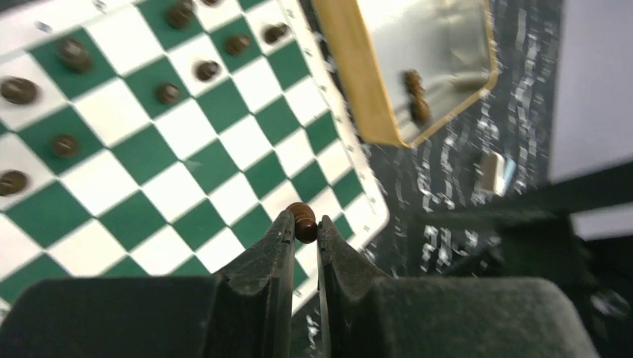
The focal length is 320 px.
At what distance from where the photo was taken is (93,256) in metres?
0.239

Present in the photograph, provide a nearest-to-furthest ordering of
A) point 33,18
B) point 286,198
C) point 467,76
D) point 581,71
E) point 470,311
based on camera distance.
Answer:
point 470,311
point 33,18
point 286,198
point 467,76
point 581,71

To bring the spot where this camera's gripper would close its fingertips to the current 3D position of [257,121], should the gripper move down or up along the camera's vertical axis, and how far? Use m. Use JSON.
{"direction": "up", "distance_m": 0.073}

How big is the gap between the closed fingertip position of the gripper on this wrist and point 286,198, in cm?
17.4

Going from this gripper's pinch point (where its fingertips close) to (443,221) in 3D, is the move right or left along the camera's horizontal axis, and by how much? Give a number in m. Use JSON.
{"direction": "right", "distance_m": 0.084}

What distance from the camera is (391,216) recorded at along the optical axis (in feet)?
1.360

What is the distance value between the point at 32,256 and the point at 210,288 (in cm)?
26.4

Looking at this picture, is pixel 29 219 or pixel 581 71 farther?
pixel 581 71

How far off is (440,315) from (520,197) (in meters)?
0.185

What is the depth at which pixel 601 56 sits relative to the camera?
564mm

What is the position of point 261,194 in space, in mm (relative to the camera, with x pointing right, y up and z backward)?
(-46, -11, -307)

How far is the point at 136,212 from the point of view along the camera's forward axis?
250 mm

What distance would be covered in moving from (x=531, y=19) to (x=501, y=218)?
500mm

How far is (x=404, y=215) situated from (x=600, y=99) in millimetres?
471

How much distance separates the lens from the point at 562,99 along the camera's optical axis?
621mm

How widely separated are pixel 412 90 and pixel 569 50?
442 millimetres

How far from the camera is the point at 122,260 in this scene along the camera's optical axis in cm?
25.1

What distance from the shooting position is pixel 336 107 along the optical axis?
33.6cm

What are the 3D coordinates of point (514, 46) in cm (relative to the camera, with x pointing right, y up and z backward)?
(32.2, 21.4, -50.4)

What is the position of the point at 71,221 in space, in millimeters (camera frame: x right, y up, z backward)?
(-171, -28, -228)

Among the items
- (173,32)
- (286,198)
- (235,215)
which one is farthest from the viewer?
(286,198)

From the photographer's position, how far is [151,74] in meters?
0.239

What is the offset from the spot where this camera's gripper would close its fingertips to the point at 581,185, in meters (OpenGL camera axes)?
(0.147, 0.016, -0.020)

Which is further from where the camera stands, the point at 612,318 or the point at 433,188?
the point at 433,188

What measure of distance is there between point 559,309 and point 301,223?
0.105 m

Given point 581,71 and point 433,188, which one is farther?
point 581,71

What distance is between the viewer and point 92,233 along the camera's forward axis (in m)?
0.237
